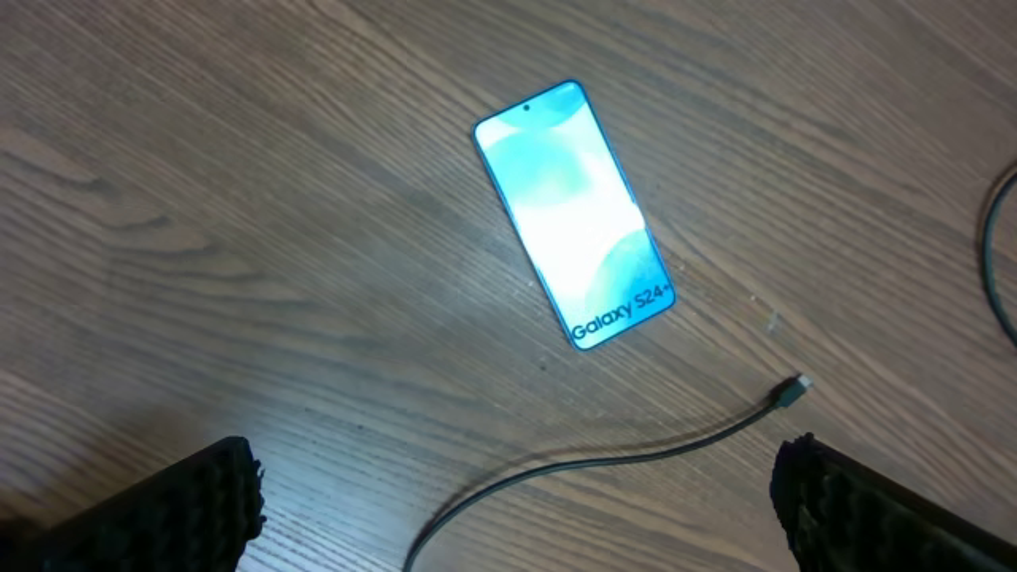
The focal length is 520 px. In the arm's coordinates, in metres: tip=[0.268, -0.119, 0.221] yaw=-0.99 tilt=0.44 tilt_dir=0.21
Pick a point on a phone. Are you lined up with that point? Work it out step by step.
Phone: pixel (556, 173)
Where the gripper would land: (445, 322)
Offset right in the image ≈ 0.068 m
Offset up in the image ≈ 0.092 m
Image right, in the arm's axes = (cos(yaw), sin(yaw)) = (cos(-0.99), sin(-0.99)) = (0.549, -0.836)
Image up, in the arm's axes = (-sin(yaw), cos(yaw)) = (0.836, 0.549)
Move = offset right × image right + offset up × image up = 0.068 × (0.549, -0.836) + 0.092 × (0.836, 0.549) = (0.114, -0.006) m
Target = tip + move = (0.268, -0.119) + (0.114, -0.006) = (0.382, -0.125) m
Length of the move = √(0.114² + (-0.006)²) = 0.114 m
Lined up (within 0.02 m)? 0.114 ≥ 0.02, so no
